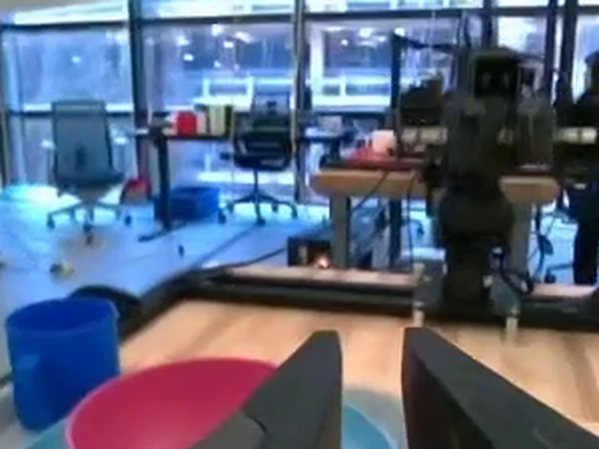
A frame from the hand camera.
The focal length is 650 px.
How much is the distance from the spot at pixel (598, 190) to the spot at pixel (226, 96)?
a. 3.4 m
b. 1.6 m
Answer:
a.
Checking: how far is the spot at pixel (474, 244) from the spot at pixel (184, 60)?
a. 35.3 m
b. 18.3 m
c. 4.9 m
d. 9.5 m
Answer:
c.
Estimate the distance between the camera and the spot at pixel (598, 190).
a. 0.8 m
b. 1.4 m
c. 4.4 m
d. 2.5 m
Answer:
d.
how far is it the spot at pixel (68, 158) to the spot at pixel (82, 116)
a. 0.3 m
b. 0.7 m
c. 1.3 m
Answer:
a.
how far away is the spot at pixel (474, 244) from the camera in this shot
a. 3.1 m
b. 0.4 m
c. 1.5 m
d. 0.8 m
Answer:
d.
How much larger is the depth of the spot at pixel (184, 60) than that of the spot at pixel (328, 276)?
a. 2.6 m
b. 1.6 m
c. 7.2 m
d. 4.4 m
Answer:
d.
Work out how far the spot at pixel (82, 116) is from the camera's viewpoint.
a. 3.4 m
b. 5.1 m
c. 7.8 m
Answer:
b.
